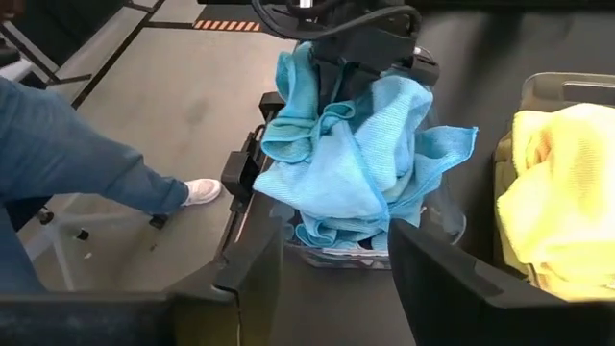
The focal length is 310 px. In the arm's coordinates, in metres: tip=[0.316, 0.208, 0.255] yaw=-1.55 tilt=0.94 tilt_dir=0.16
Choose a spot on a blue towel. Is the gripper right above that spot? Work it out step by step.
Blue towel: pixel (356, 171)
Spot straight below the gripper: (364, 323)
Gap right in the picture ~ 0.006 m (measured in the arm's xy plane; from this camera angle, the point appears left of the landing spot)
Gap up in the picture ~ 0.107 m
Picture right, in the arm's axes = (cos(yaw), sin(yaw)) = (cos(-1.55), sin(-1.55)) = (0.021, -1.000)
Picture up, in the arm's axes = (-sin(yaw), cos(yaw)) = (1.000, 0.021)
Move = gap right * picture right + gap up * picture up = 0.006 * (0.021, -1.000) + 0.107 * (1.000, 0.021) = (0.107, -0.004) m
Goal = tip + move = (0.316, 0.208) + (0.107, -0.004) = (0.423, 0.204) m
Distance to move = sqrt(0.107**2 + (-0.004)**2) = 0.107 m
Lined up (within 0.02 m)? 0.107 >= 0.02, so no
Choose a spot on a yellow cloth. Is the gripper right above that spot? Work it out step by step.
Yellow cloth: pixel (555, 205)
Spot straight below the gripper: (364, 323)
Gap right in the picture ~ 0.157 m
Gap up in the picture ~ 0.067 m
Picture right, in the arm's axes = (cos(yaw), sin(yaw)) = (cos(-1.55), sin(-1.55)) = (0.021, -1.000)
Picture up, in the arm's axes = (-sin(yaw), cos(yaw)) = (1.000, 0.021)
Move = gap right * picture right + gap up * picture up = 0.157 * (0.021, -1.000) + 0.067 * (1.000, 0.021) = (0.070, -0.156) m
Goal = tip + move = (0.316, 0.208) + (0.070, -0.156) = (0.386, 0.052) m
Distance to move = sqrt(0.070**2 + (-0.156)**2) = 0.171 m
Lined up (within 0.02 m)? 0.171 >= 0.02, so no
